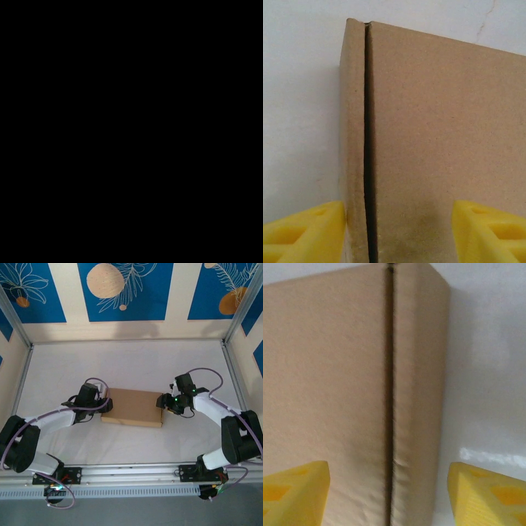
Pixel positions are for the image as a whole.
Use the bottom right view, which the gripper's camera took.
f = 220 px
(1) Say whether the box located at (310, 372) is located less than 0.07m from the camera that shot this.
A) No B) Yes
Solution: A
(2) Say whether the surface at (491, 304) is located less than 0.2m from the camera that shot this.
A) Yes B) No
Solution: A
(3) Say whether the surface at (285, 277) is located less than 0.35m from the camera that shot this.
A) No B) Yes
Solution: B
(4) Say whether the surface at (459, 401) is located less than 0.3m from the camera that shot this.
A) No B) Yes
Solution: B
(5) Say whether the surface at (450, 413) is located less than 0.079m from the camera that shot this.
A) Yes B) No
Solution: B
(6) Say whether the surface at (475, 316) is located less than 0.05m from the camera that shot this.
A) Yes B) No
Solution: B
